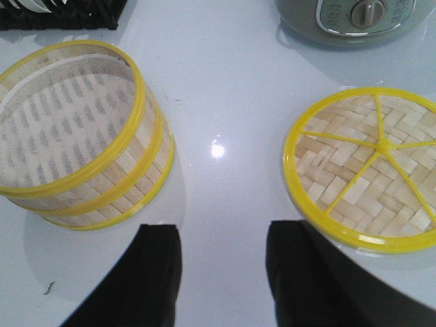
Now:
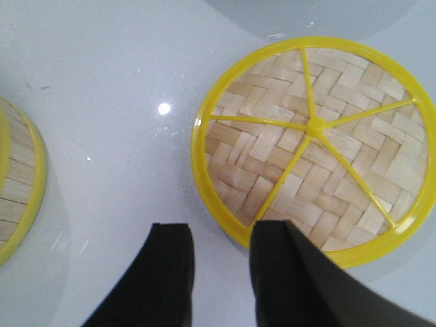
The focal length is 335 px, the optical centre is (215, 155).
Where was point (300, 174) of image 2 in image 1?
[368, 178]
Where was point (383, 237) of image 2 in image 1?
[428, 234]
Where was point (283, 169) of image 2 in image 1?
[355, 173]
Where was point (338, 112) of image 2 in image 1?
[401, 140]
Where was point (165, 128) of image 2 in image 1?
[264, 137]
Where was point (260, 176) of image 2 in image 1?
[337, 176]
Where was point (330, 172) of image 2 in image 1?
[392, 179]
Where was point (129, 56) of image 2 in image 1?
[241, 86]
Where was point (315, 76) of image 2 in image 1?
[385, 114]
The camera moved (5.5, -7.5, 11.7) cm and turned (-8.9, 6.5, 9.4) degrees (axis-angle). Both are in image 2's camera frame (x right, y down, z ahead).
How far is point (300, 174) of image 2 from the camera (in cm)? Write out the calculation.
Same point in image 1: (368, 178)
Lens distortion: small
With the camera's turn undone = (368, 178) rotated by (8.9, -6.5, -9.4) degrees = (323, 105)
Disparity in y = 105 - 174 = -69 px
Pixels from centre = 105 - 155 = -50 px
Depth = (focal length · move down - pixels from centre · move ahead) / disparity = (335 · (-7.5) - (-50) · 11.7) / (-69) = (-2512.5 - (-585)) / (-69) = -1927.5 / (-69) = 27.9 cm
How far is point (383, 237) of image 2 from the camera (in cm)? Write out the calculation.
Same point in image 1: (428, 234)
Lens distortion: small
With the camera's turn undone = (428, 234) rotated by (8.9, -6.5, -9.4) degrees = (380, 148)
Disparity in y = 148 - 237 = -89 px
Pixels from centre = 148 - 155 = -7 px
Depth = (focal length · move down - pixels from centre · move ahead) / disparity = (335 · (-7.5) - (-7) · 11.7) / (-89) = (-2512.5 - (-81.9)) / (-89) = -2430.6 / (-89) = 27.3 cm
